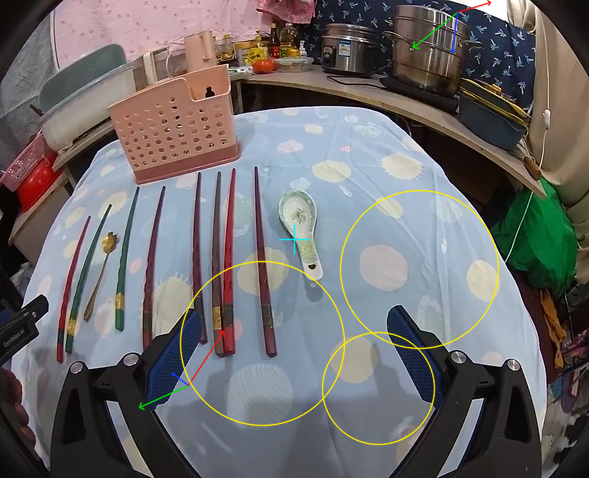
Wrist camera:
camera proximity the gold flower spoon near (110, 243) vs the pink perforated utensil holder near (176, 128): the gold flower spoon
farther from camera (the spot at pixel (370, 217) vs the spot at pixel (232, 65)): the spot at pixel (232, 65)
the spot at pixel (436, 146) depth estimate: 53 cm
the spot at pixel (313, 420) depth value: 12 cm
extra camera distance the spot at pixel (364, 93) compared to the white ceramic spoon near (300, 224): 31 cm
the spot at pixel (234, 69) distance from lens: 77 cm
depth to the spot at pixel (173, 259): 20 cm
